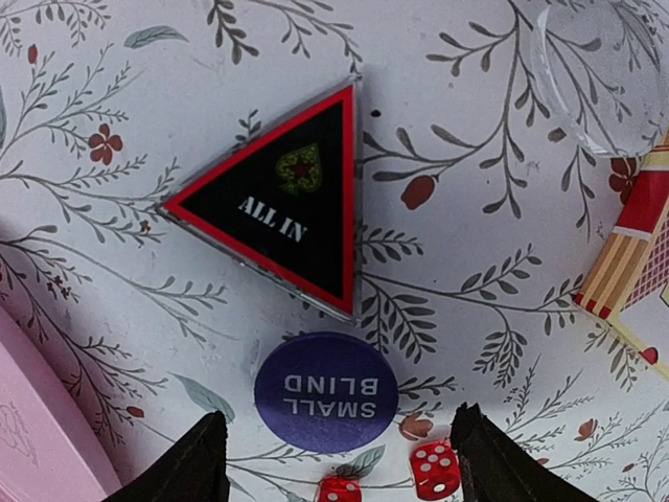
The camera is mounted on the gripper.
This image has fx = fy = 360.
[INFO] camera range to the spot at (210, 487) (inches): 3.1
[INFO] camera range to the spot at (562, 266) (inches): 4.0
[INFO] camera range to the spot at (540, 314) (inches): 4.1
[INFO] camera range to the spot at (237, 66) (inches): 3.7
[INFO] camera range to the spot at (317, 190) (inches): 3.5
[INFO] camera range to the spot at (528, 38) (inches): 3.5
